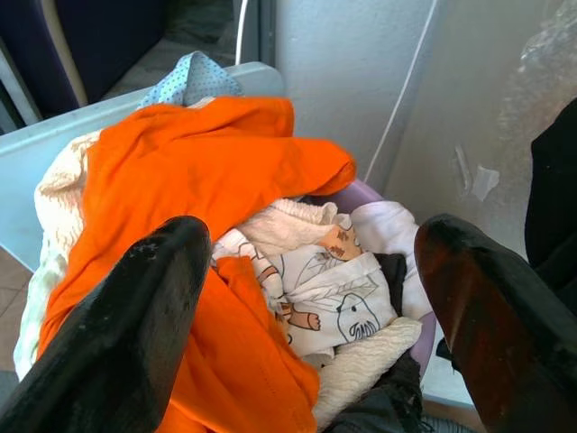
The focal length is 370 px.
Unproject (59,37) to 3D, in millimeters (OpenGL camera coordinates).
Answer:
(-718, 548, -1121)

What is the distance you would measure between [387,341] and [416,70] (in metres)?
0.67

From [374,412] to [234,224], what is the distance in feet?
0.57

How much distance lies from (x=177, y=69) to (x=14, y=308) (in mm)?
830

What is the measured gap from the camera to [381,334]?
10.81 inches

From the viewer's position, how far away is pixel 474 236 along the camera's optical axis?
82 mm

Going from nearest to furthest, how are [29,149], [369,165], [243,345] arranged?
[243,345] → [29,149] → [369,165]

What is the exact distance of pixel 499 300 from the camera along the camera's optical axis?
0.218 ft

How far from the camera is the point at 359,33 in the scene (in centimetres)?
74.9

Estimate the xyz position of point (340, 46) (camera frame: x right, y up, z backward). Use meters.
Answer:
(0.098, 0.356, -0.771)

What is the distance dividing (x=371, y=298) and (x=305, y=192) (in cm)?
12.3

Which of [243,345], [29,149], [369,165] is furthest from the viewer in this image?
[369,165]

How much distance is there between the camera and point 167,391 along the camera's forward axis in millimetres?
75

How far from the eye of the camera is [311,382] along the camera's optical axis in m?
0.23

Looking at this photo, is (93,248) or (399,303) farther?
(399,303)

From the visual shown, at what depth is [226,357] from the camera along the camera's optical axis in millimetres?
230

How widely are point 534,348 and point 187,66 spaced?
1.277 ft

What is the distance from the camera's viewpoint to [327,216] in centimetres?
34.6

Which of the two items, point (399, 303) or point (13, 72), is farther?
point (13, 72)

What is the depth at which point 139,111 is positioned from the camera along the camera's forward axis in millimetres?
333

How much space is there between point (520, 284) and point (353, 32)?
0.79 metres

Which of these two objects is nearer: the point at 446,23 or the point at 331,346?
the point at 331,346

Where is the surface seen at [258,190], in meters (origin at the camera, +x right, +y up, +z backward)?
(-0.031, 0.022, -0.330)
